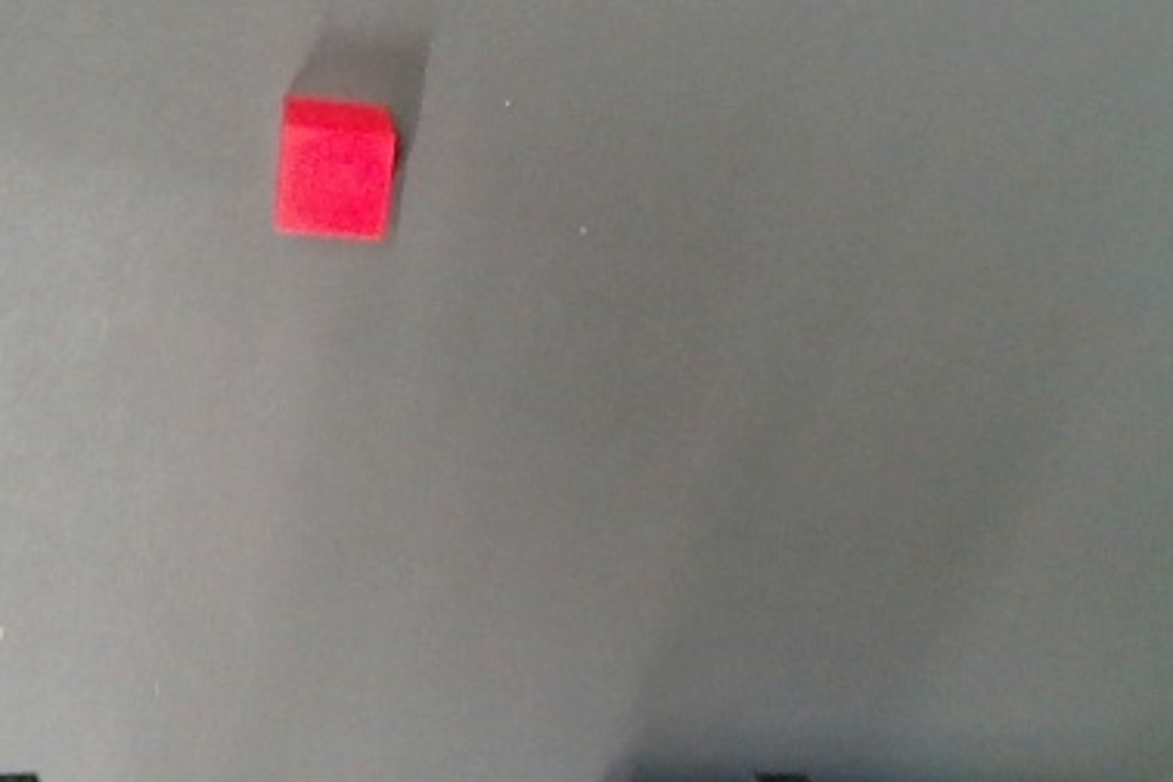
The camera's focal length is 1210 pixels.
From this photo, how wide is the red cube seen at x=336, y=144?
Something like 3.7cm.

